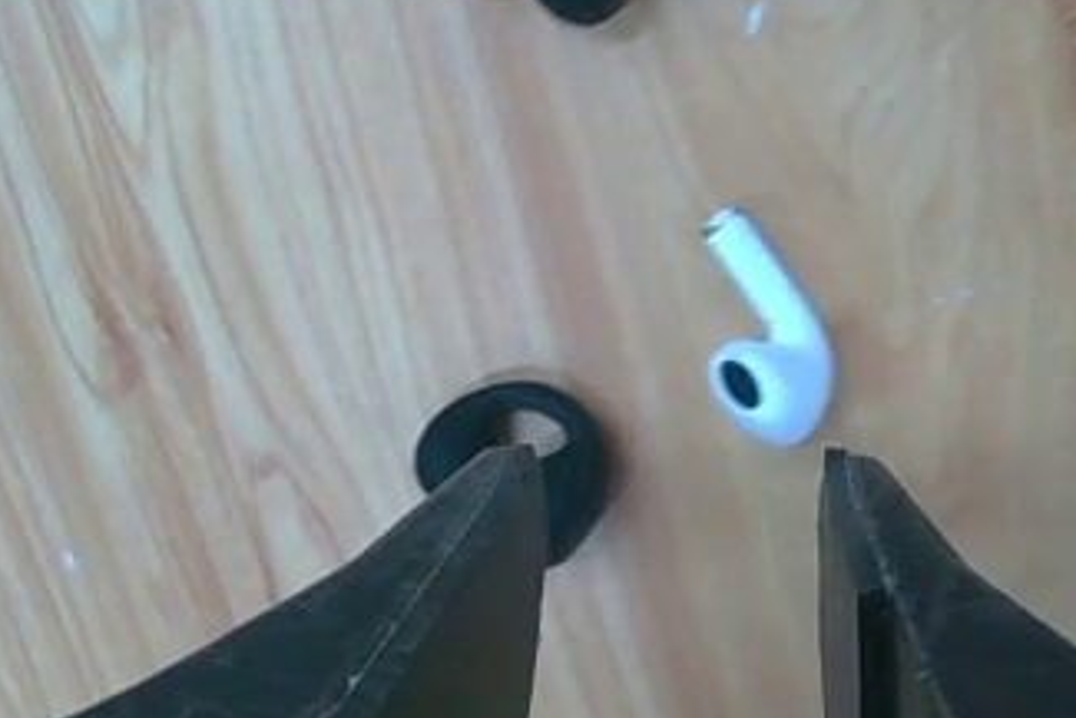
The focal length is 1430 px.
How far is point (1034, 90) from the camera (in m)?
0.19
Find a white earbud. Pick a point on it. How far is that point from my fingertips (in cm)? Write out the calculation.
Where the fingertips would meet: pixel (663, 488), depth ~ 14.9 cm
White earbud: pixel (769, 375), depth ~ 19.6 cm
Ahead = object depth - fingertip depth = 19.6 - 14.9 = 4.7 cm
Right of the fingertips ~ 1.3 cm
Down from the fingertips ~ -1.0 cm
Distance = sqrt(ahead**2 + right**2 + down**2) = sqrt(4.7**2 + 1.3**2 + (-1.0)**2) = 5.0 cm
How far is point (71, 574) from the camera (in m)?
0.21
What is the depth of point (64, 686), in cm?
21.6
